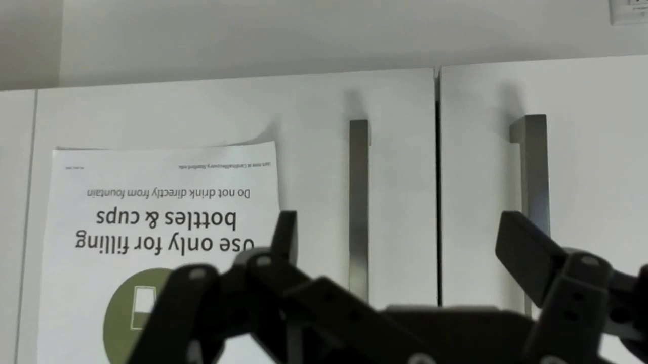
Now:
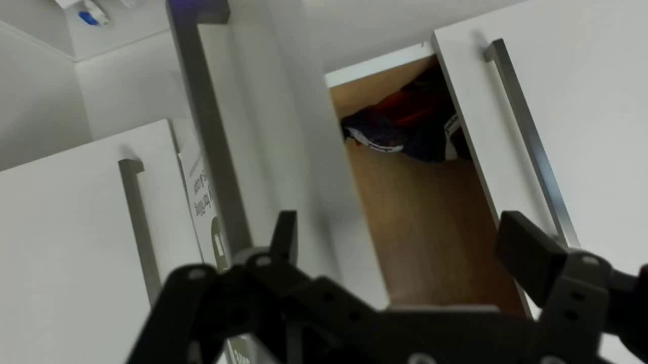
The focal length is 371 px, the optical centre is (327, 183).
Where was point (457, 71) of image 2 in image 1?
[457, 143]
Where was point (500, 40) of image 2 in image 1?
[541, 117]
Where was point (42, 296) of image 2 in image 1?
out of view
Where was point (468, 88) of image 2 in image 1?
[465, 176]
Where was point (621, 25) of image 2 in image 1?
out of view
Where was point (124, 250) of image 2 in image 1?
out of view
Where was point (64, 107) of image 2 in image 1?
[32, 33]
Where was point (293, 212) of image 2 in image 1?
on the gripper
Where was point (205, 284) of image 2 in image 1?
on the gripper
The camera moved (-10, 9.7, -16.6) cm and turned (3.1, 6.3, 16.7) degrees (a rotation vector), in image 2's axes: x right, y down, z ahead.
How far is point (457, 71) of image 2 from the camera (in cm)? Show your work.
Match in image 1: (457, 143)
Lens distortion: small
Without the rotation = (457, 143) rotated by (-3.1, -6.3, -16.7) degrees = (399, 135)
Disparity in y = 135 - 71 = 64 px
Pixels from centre = 135 - 183 = -48 px
Depth = (focal length * move down - pixels from centre * move ahead) / disparity = (371 * 9.7 - (-48) * (-16.6)) / 64 = (3598.7 - 796.8) / 64 = 2801.9 / 64 = 43.8 cm
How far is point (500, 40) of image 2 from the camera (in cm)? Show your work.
Match in image 1: (541, 117)
Lens distortion: small
Without the rotation = (541, 117) rotated by (-3.1, -6.3, -16.7) degrees = (465, 91)
Disparity in y = 91 - 40 = 51 px
Pixels from centre = 91 - 183 = -92 px
Depth = (focal length * move down - pixels from centre * move ahead) / disparity = (371 * 9.7 - (-92) * (-16.6)) / 51 = (3598.7 - 1527.2) / 51 = 2071.5 / 51 = 40.6 cm
